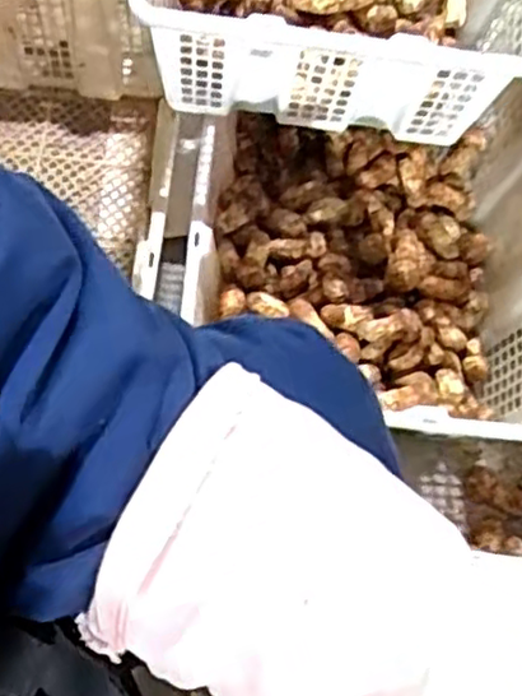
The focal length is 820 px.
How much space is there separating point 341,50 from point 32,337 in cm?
50.3

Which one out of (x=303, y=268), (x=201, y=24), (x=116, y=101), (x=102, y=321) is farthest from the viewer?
(x=116, y=101)

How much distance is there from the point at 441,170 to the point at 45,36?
1.628 ft

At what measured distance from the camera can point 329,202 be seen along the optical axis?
2.980 feet

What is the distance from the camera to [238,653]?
0.31m

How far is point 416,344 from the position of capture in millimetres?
854

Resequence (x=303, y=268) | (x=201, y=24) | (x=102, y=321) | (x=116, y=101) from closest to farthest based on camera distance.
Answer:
(x=102, y=321), (x=201, y=24), (x=303, y=268), (x=116, y=101)

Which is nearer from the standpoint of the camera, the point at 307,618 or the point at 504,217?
the point at 307,618

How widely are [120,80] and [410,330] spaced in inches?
18.79

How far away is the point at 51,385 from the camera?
28.7cm

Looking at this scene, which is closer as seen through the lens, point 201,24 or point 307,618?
point 307,618

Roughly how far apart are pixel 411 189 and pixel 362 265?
119 mm

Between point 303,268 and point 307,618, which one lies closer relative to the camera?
point 307,618

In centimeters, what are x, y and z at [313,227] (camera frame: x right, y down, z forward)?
(5.6, -13.0, 90.0)

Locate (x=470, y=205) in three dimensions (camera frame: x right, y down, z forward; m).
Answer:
(0.235, -0.160, 0.951)

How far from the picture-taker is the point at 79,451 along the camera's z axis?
0.29 metres

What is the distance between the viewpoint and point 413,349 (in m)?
0.86

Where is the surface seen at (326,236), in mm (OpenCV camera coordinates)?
(70, -121, 905)

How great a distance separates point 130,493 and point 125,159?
0.76 m

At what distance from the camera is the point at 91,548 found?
12.03 inches

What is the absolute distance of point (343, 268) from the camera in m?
0.87

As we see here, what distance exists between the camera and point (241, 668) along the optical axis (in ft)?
1.02

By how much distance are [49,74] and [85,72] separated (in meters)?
0.05
